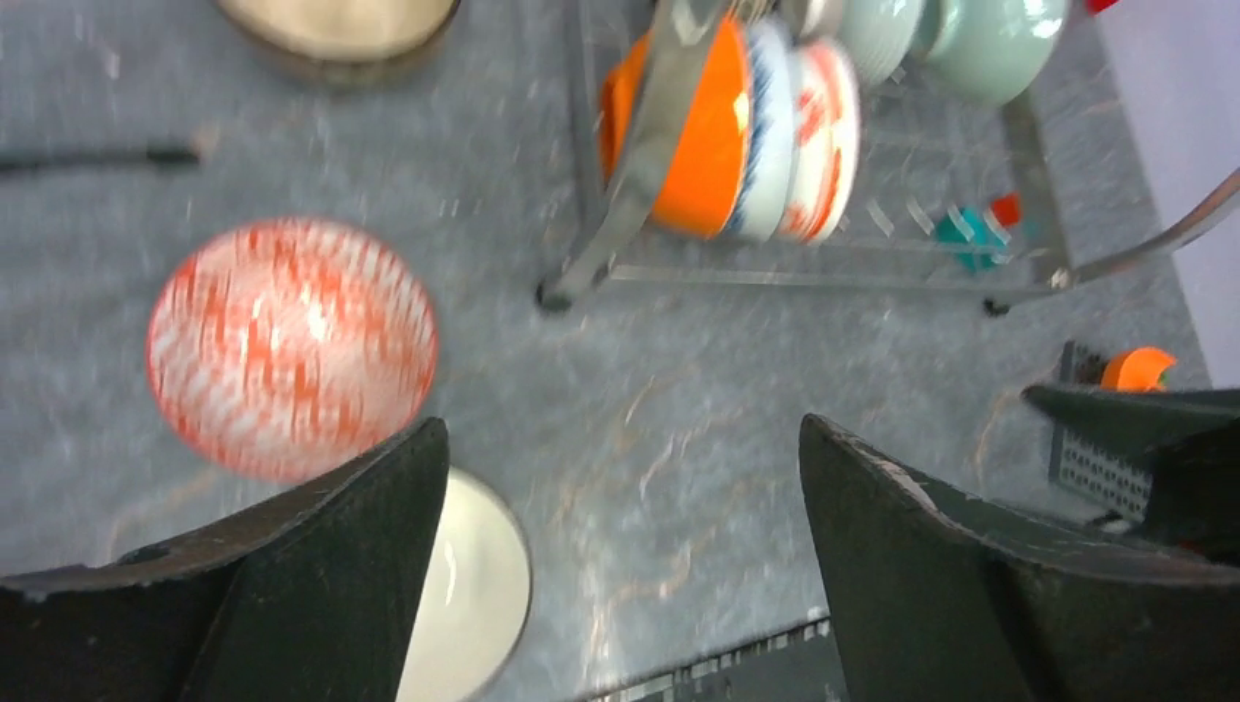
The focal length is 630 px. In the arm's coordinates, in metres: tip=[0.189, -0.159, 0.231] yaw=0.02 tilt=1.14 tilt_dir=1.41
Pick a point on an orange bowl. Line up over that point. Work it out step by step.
Orange bowl: pixel (695, 204)
Going straight down, the gripper lands at: (486, 471)
Gap right in the picture ≈ 0.083 m
Gap up in the picture ≈ 0.126 m
Picture right, in the arm's axes = (cos(yaw), sin(yaw)) = (cos(0.02), sin(0.02)) = (1.000, 0.020)
Picture up, in the arm's axes = (-sin(yaw), cos(yaw)) = (-0.020, 1.000)
Move = gap right · picture right + gap up · picture up = 0.083 · (1.000, 0.020) + 0.126 · (-0.020, 1.000) = (0.080, 0.128) m
Target = tip + move = (0.189, -0.159) + (0.080, 0.128) = (0.269, -0.031) m
Length of the move = √(0.080² + 0.128²) = 0.151 m
Lined up before moving (within 0.02 m)? 0.151 ≥ 0.02, so no
